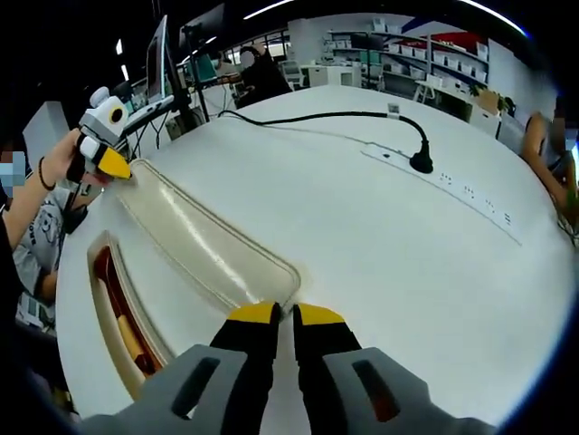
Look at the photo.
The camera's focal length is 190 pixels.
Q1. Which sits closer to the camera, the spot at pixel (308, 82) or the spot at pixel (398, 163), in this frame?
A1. the spot at pixel (398, 163)

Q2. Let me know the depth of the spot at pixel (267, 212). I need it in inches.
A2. approximately 7.4 inches

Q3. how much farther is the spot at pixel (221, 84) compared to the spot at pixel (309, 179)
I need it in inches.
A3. approximately 48.6 inches

